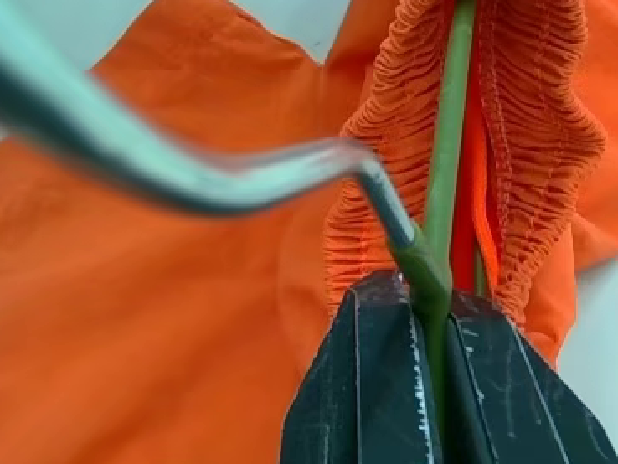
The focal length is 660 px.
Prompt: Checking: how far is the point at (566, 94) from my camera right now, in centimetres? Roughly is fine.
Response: 13 cm, roughly.

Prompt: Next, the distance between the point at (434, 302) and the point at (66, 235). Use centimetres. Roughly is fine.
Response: The distance is about 20 cm.

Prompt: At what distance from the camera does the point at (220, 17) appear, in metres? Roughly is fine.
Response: 0.28 m from the camera.

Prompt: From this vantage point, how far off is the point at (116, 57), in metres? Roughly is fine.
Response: 0.28 m, roughly.

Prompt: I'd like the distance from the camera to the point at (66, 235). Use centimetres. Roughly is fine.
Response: About 25 cm from the camera.

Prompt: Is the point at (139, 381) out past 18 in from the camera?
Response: no

